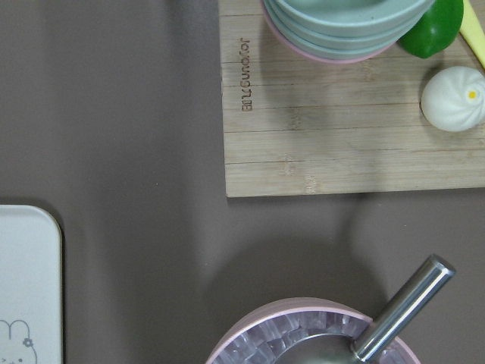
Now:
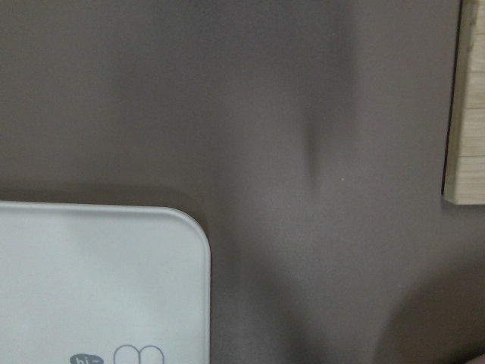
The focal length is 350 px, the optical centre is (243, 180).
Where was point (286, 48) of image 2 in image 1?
[111, 95]
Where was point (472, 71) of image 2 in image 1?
[224, 109]
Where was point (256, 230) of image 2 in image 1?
[95, 221]
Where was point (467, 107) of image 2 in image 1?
[225, 131]
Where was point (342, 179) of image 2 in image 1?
[154, 182]
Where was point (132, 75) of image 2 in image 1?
[10, 113]
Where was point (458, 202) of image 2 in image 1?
[228, 195]
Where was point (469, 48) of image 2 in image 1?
[222, 95]
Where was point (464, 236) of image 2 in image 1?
[244, 223]
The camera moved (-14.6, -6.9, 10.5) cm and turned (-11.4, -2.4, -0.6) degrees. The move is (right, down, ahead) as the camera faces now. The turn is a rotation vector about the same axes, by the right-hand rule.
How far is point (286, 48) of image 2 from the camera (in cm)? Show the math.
Same point in image 1: (111, 95)
Lens distortion: small
Without the rotation = (111, 95) rotated by (11.4, 2.4, 0.6) degrees = (120, 17)
Disparity in x = 120 - 286 = -166 px
Pixels from centre = 120 - 243 = -123 px
Depth = (focal length * move right - pixels from centre * move ahead) / disparity = (350 * (-14.6) - (-123) * 10.5) / (-166) = (-5110 - (-1291.5)) / (-166) = -3818.5 / (-166) = 23.0 cm
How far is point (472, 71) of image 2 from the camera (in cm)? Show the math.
Same point in image 1: (224, 109)
Lens distortion: small
Without the rotation = (224, 109) rotated by (11.4, 2.4, 0.6) degrees = (239, 32)
Disparity in x = 239 - 472 = -233 px
Pixels from centre = 239 - 243 = -4 px
Depth = (focal length * move right - pixels from centre * move ahead) / disparity = (350 * (-14.6) - (-4) * 10.5) / (-233) = (-5110 - (-42)) / (-233) = -5068 / (-233) = 21.8 cm
